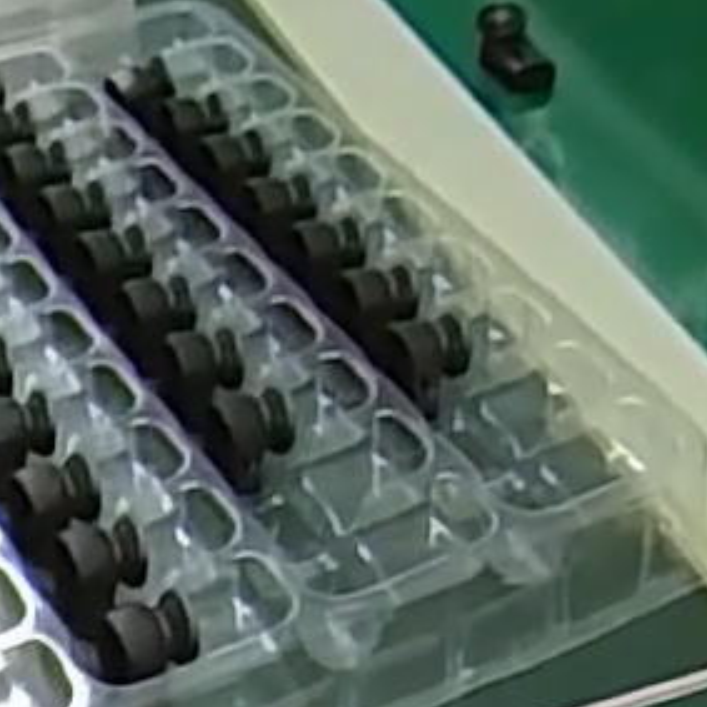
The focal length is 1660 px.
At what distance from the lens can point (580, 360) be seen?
0.395 meters

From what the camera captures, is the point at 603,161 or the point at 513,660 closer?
the point at 513,660

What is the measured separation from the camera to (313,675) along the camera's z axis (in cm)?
35.3

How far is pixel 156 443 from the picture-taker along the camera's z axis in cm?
38.0

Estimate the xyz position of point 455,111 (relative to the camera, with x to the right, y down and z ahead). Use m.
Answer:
(0.031, -0.073, 0.524)

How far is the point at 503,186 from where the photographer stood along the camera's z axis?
0.497 meters

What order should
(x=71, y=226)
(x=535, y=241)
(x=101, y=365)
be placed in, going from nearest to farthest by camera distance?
(x=101, y=365), (x=71, y=226), (x=535, y=241)

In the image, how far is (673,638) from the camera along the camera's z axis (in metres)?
0.365

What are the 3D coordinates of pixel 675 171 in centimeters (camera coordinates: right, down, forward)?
(23.1, -13.0, 125.1)

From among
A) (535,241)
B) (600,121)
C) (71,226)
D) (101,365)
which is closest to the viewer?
(101,365)

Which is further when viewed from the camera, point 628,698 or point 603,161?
point 603,161

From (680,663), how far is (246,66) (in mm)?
230

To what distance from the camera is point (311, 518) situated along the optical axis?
38.3 cm

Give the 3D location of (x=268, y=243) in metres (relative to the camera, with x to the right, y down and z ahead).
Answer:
(-0.022, -0.028, 0.424)

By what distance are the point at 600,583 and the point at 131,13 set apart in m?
0.254

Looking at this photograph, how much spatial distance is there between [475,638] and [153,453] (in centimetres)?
8.4

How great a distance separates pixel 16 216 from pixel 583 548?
0.174m

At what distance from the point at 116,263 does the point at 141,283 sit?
1.2cm

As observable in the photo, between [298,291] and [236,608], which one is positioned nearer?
[236,608]

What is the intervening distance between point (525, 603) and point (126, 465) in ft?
0.316

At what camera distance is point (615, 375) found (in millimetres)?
384

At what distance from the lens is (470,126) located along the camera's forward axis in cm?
51.2

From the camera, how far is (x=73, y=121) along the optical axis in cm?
49.0
